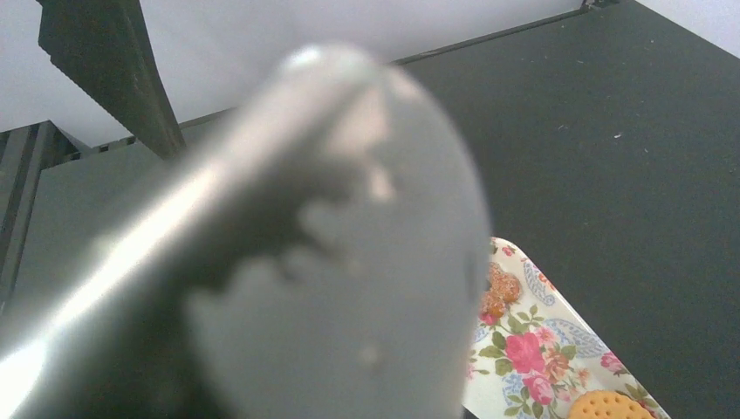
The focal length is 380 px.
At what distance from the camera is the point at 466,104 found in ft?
1.25

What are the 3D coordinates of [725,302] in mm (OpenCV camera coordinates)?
(235, 60, 244)

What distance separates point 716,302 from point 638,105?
203mm

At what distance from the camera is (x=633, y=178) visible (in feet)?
1.02

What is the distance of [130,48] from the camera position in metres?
0.13

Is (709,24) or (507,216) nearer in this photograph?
(507,216)

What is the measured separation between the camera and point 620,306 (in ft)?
0.81

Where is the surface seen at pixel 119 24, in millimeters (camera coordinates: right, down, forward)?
(-85, -64, 129)

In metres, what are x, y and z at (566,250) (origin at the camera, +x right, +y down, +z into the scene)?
(0.147, 0.029, 0.275)

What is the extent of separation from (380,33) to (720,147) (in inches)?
14.35

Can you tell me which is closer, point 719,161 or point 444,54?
point 719,161

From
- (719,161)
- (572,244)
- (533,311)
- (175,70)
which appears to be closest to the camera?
(533,311)

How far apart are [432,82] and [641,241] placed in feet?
0.81

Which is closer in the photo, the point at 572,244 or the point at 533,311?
the point at 533,311

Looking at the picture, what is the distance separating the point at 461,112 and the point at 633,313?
225 mm

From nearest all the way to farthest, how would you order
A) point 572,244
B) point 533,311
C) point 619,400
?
point 619,400, point 533,311, point 572,244

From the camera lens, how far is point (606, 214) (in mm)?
291

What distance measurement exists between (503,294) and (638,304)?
90mm

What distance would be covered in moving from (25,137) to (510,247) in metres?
0.49

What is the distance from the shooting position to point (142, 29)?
5.38 inches

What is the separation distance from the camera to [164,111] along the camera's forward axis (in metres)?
0.15

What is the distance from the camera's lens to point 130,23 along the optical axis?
0.13 metres

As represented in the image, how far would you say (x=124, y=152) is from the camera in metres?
0.38
